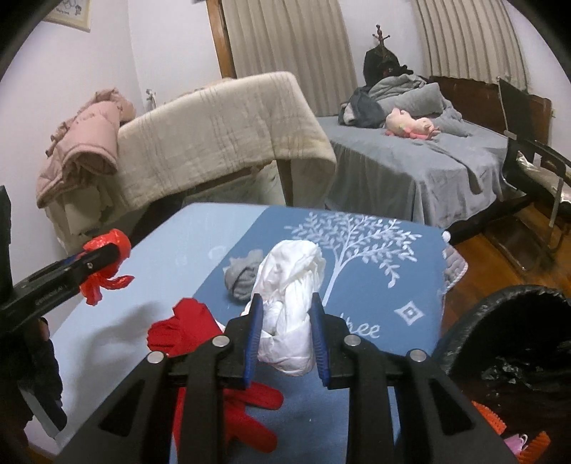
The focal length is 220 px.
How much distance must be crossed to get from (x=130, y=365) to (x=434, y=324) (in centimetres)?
35.7

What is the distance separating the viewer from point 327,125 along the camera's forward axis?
1506mm

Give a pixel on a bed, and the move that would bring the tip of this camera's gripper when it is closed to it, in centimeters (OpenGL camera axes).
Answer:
[410, 160], offset (45.2, 33.8, -53.7)

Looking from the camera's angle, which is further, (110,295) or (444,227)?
(444,227)

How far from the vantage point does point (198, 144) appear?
542mm

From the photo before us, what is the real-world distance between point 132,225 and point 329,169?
1.589 metres

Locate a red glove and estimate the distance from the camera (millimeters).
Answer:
[188,328], 174 millimeters

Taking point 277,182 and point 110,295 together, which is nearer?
point 110,295

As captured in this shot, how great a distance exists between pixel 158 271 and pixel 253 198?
136.9 centimetres

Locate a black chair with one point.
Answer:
(535, 167)

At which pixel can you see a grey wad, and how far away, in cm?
(242, 278), 23.6 cm

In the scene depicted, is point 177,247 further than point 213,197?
No

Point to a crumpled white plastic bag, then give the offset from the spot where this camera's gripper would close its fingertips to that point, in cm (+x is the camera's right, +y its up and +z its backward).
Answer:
[293,281], offset (0.3, 1.5, 0.8)

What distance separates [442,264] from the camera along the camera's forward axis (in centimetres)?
24.6

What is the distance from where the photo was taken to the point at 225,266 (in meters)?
0.314

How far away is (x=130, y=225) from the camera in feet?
4.643

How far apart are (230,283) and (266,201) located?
4.600 ft

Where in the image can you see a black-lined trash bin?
(506, 342)

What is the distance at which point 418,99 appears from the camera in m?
1.033

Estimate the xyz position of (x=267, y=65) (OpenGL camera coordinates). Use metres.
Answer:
(-0.204, 1.987, -1.842)

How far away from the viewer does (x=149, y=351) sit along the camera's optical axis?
209 millimetres

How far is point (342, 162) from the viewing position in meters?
1.084

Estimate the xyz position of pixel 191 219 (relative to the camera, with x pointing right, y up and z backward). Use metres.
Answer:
(-0.215, 0.054, -0.469)
